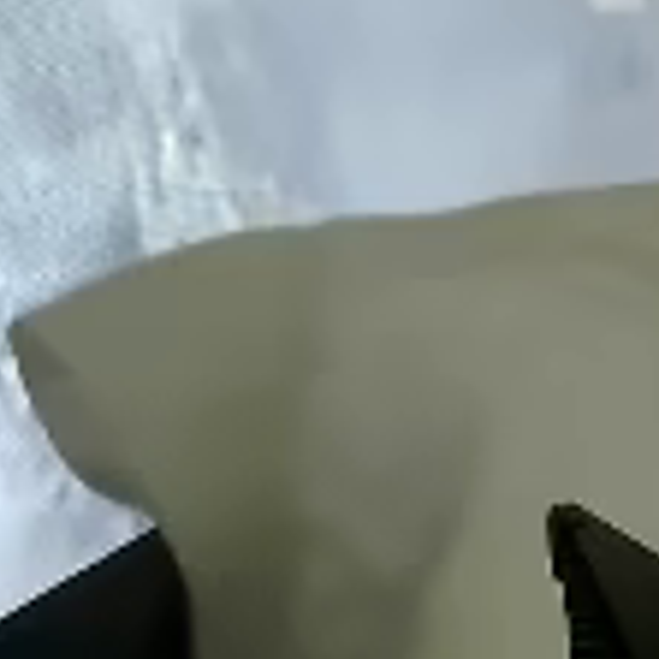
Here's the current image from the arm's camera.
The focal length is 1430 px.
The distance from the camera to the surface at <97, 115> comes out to 15.7 cm.
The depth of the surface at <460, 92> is 18.1 cm.
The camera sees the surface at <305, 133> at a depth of 17.0 cm.
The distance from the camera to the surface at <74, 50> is 15.6 cm.
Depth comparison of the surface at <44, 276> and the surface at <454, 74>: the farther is the surface at <454, 74>.
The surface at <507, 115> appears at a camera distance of 18.5 cm.
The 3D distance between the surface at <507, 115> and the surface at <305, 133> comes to 3.0 cm.
